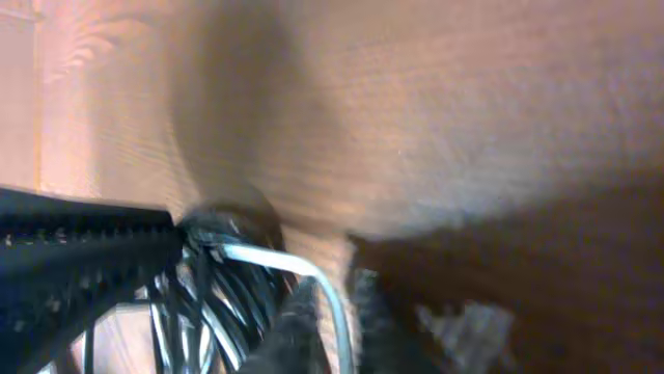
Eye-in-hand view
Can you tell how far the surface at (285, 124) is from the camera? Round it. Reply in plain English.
12 centimetres, roughly.
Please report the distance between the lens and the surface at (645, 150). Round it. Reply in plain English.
Its depth is about 6 centimetres.
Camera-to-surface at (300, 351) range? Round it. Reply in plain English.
7 centimetres or so.
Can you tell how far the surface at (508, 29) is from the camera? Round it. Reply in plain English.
Approximately 7 centimetres.
